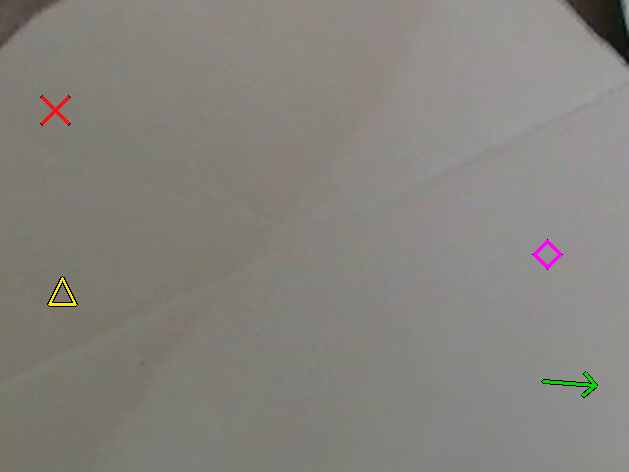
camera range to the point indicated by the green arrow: 5.1 inches.
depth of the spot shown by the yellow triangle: 4.3 inches.
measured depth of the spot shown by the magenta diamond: 5.0 inches.
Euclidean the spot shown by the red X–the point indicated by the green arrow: 3.4 inches.
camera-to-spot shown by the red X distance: 4.2 inches.
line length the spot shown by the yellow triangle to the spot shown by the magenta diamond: 2.7 inches.
